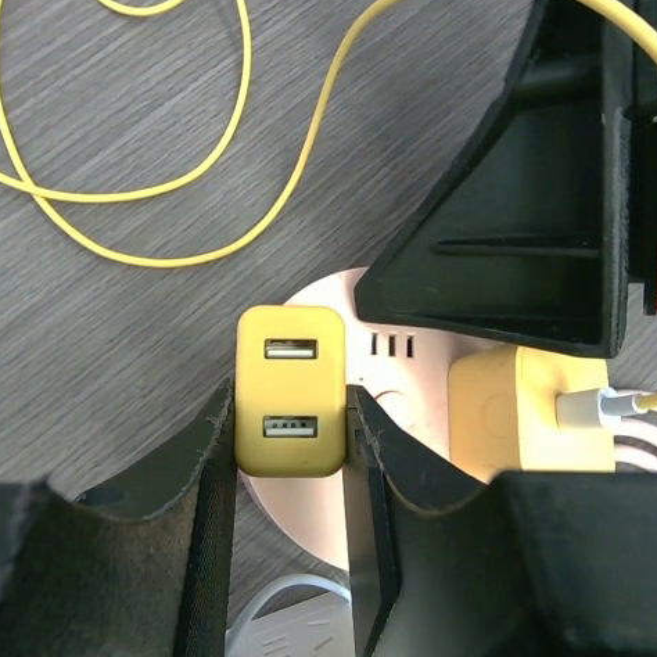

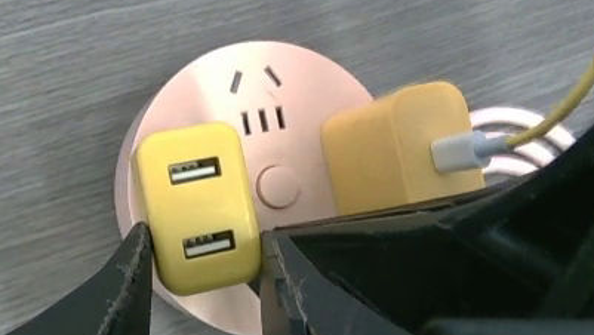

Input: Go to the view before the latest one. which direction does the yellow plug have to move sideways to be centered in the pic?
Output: Left.
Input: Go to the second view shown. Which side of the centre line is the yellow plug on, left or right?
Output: Left.
